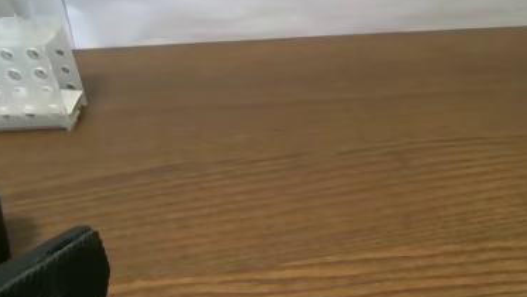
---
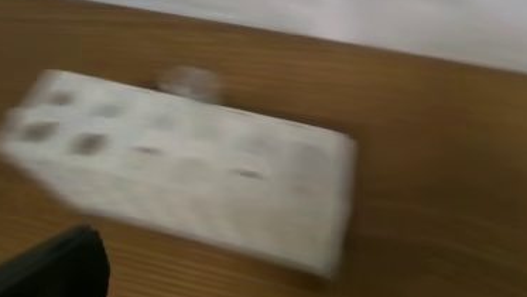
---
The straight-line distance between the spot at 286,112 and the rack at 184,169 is 13.6 cm.
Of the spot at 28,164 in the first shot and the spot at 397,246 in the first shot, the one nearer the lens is the spot at 397,246 in the first shot.
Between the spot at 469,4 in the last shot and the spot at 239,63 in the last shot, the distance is 19.2 cm.
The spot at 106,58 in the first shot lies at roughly 59.9 cm from the camera.
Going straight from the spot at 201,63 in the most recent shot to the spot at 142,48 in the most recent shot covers 5.6 cm.
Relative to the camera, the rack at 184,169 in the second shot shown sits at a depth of 24.9 cm.
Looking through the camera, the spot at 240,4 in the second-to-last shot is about 60.3 cm away.
